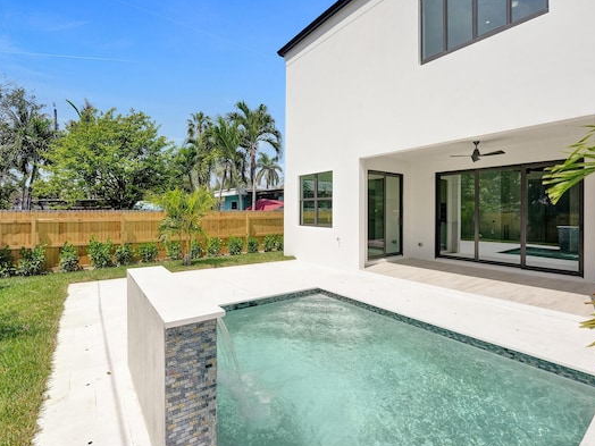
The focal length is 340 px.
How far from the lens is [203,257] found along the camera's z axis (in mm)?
12116

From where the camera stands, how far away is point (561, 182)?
2.26m

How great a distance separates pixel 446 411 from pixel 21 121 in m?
25.4

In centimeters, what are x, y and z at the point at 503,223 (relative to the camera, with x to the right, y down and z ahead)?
(520, -1, 856)

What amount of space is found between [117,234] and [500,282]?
34.4ft

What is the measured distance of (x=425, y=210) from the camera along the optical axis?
399 inches

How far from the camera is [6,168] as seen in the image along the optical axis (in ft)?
63.3

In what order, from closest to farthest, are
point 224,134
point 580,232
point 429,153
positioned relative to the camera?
point 580,232
point 429,153
point 224,134

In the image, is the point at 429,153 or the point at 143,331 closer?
the point at 143,331

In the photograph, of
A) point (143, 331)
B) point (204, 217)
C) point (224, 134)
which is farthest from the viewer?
point (224, 134)

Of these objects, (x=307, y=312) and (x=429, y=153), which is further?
(x=429, y=153)

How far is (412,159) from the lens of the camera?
33.4 feet

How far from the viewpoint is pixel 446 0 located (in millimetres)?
6857

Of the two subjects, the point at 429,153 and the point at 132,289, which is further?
the point at 429,153

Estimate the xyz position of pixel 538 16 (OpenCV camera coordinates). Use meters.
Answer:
(3.93, -3.37, 5.45)

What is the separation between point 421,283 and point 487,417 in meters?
4.23

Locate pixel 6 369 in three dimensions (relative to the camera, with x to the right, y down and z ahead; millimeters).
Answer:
(-3114, 1564, 3748)

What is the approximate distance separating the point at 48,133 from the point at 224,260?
17.3 metres

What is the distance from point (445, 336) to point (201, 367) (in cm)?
377

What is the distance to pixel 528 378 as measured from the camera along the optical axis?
379 cm

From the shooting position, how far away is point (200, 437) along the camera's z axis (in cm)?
235

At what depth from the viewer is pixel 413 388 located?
150 inches

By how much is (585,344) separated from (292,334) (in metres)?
3.83
